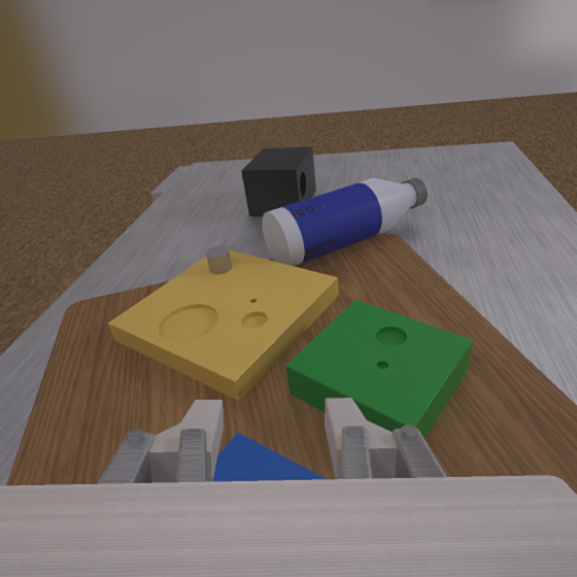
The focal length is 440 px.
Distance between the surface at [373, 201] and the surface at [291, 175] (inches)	4.5
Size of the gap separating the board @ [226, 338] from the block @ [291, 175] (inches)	4.3
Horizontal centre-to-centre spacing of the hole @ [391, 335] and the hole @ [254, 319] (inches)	4.0
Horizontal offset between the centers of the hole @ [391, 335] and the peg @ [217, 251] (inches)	7.1
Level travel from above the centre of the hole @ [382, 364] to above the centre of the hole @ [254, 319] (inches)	4.2
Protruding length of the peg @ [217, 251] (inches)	0.7
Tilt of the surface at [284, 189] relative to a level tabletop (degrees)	90
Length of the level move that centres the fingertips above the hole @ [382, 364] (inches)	4.4
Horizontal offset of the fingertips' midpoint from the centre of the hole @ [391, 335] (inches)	5.5
